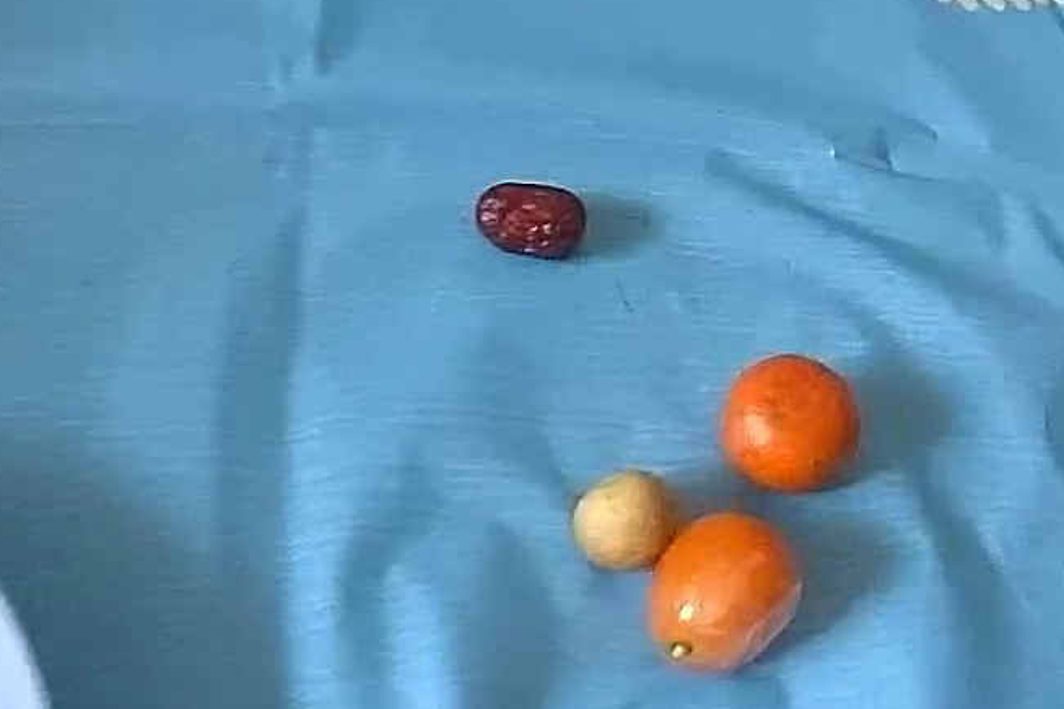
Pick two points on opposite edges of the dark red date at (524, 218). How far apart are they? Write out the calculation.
Real size ≈ 3.2 cm
Edges: (476, 211), (585, 227)
Size in pixels = √((585 - 476)² + (227 - 211)²) = 110 px
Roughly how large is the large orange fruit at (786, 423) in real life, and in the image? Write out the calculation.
Real size ≈ 3.7 cm
Edges: (721, 423), (859, 423)
Size in pixels = 859 - 721 = 138 px
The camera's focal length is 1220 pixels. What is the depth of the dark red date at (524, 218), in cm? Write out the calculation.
Depth = focal length · real size / size in pixels = 1220 · 3.2 / 110 = 35.5 cm
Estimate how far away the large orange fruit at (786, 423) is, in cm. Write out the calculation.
Depth = focal length · real size / size in pixels = 1220 · 3.7 / 138 = 32.7 cm
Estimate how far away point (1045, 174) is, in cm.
41.0
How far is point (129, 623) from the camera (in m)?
0.279
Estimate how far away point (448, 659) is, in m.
0.285
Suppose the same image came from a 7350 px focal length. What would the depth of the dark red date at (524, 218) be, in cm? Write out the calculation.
Depth = focal length · real size / size in pixels = 7350 · 3.2 / 110 = 213.8 cm
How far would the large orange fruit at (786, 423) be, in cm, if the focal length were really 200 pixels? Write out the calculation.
Depth = focal length · real size / size in pixels = 200 · 3.7 / 138 = 5.4 cm
